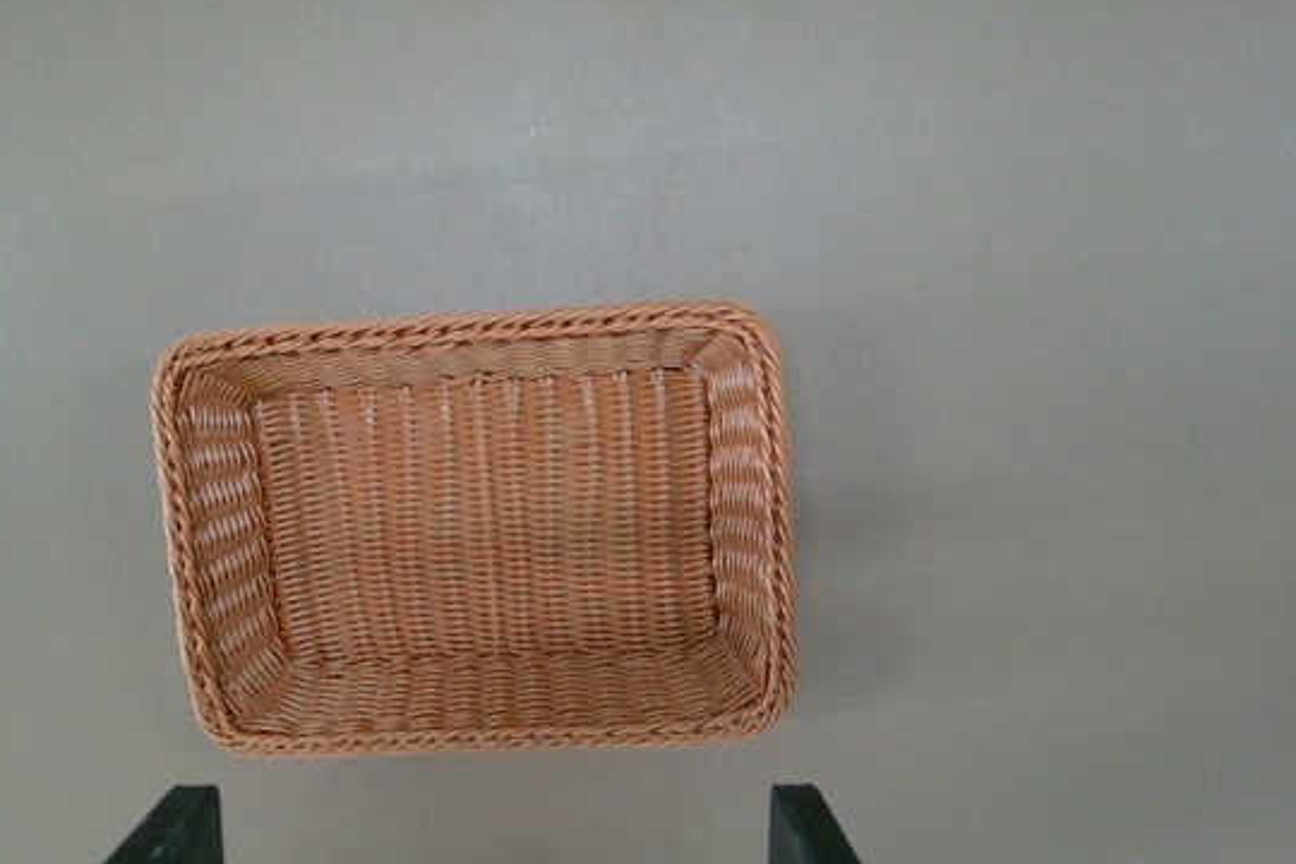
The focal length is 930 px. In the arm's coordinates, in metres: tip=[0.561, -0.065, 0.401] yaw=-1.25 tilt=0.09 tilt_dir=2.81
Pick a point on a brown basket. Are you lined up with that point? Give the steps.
Brown basket: at (457, 529)
Going straight down, the gripper lands at: (576, 451)
Offset right in the picture ≈ -0.074 m
Offset up in the picture ≈ -0.046 m
Picture right, in the arm's axes = (cos(yaw), sin(yaw)) = (cos(-1.25), sin(-1.25)) = (0.315, -0.949)
Picture up, in the arm's axes = (-sin(yaw), cos(yaw)) = (0.949, 0.315)
Move = offset right * picture right + offset up * picture up = -0.074 * (0.315, -0.949) + (-0.046) * (0.949, 0.315) = (-0.067, 0.056) m
New position = tip + move = (0.561, -0.065) + (-0.067, 0.056) = (0.494, -0.009) m
Length of the move = sqrt((-0.067)^2 + 0.056^2) = 0.087 m
Lined up (within 0.02 m)? 0.087 >= 0.02, so no
